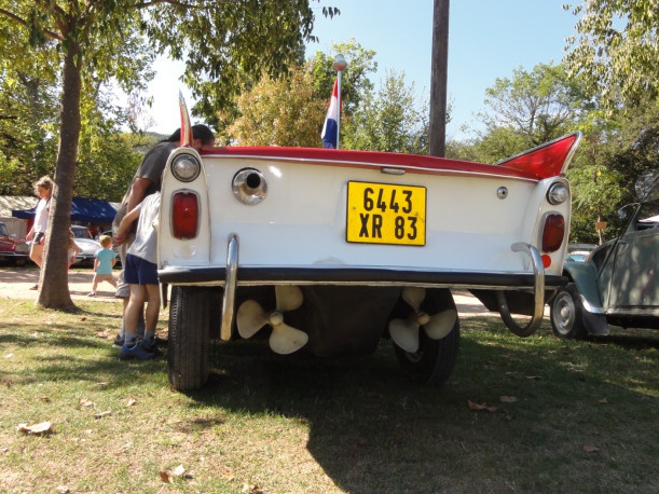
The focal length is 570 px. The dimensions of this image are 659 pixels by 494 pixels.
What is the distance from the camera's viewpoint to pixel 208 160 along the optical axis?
2.67 metres

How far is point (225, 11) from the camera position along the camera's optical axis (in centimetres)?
774

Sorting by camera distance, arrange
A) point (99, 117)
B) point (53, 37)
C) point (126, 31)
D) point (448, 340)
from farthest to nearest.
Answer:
1. point (99, 117)
2. point (126, 31)
3. point (53, 37)
4. point (448, 340)

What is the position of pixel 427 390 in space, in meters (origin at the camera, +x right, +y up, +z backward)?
(0.64, -0.94, -3.75)

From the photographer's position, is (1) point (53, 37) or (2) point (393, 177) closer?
(2) point (393, 177)

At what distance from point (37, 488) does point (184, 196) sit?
1.33m

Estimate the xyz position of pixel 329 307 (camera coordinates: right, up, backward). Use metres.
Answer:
(0.00, -0.32, -2.96)

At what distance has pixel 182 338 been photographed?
10.2ft

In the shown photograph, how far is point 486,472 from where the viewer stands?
98.5 inches

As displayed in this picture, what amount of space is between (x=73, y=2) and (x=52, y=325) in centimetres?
368

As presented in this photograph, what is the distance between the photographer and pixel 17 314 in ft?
21.1

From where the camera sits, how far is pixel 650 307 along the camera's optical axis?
5.33 meters

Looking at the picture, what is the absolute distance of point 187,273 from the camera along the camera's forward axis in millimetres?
2527

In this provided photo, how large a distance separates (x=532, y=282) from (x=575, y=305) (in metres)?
3.98

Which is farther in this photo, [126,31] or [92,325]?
[126,31]

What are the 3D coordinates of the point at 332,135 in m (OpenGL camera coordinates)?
(0.03, 0.98, -5.06)

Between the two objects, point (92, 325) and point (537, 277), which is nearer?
point (537, 277)

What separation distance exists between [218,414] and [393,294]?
1.17m

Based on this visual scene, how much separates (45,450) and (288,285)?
1325mm

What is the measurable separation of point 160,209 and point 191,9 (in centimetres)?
636

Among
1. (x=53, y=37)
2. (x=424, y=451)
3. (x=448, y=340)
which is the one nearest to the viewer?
(x=424, y=451)

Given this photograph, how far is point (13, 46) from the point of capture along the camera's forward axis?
324 inches

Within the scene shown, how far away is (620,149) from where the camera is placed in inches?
1257
